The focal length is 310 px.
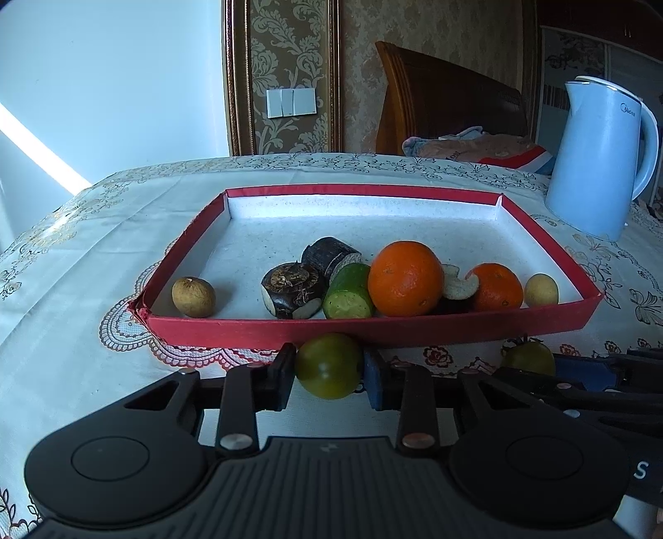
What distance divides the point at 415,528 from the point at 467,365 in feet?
0.492

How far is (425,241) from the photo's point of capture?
0.921 ft

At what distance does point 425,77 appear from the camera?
109.6cm

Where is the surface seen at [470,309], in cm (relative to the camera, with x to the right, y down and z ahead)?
(8.9, 2.0, 17.9)

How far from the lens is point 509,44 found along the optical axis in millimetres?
1595

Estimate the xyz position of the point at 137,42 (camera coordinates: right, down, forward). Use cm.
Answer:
(-50.3, -61.9, 52.6)

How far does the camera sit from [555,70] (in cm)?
208.7

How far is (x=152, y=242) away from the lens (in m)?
0.294

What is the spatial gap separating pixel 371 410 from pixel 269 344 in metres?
0.067

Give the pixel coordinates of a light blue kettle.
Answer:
(596, 158)

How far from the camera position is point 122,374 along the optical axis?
156 millimetres

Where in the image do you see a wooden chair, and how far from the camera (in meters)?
[447, 108], 1.227 meters

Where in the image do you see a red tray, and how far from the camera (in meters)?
(414,328), 0.161 meters

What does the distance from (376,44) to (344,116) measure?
1.168 ft

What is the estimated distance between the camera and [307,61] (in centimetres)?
80.8

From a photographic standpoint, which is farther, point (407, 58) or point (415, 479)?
point (407, 58)

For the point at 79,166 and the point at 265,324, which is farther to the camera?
the point at 79,166

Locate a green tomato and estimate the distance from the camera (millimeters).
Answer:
(327, 365), 136 millimeters

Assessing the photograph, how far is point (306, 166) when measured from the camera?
50.8cm

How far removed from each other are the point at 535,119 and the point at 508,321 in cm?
341.2

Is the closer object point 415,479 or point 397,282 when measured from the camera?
point 415,479
